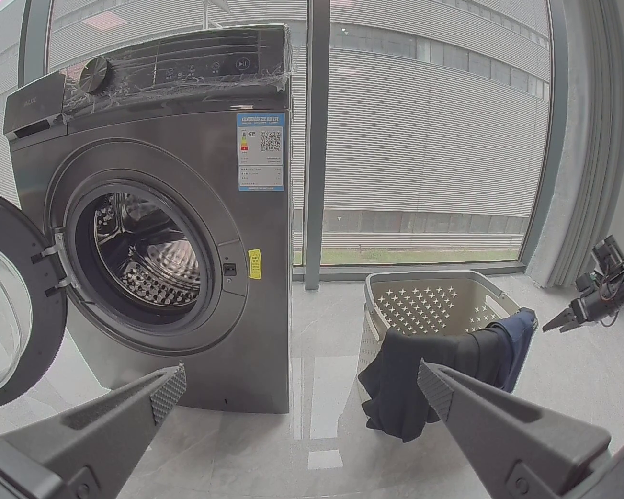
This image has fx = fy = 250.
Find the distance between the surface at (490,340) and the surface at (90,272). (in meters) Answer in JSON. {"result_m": 0.854}
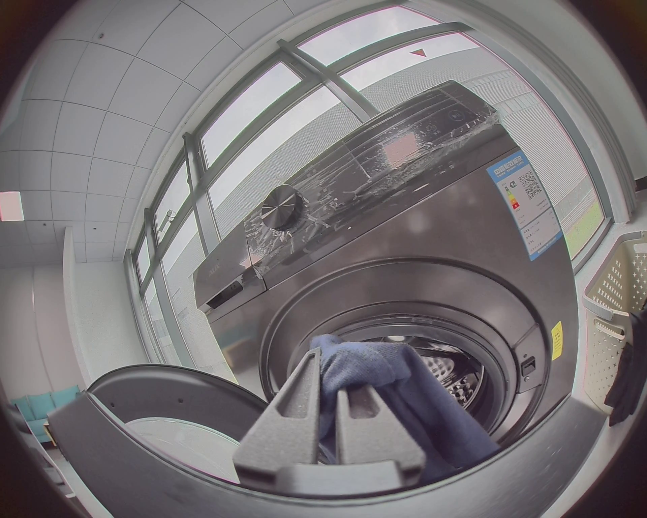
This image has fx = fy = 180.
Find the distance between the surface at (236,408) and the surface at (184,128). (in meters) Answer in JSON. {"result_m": 2.617}
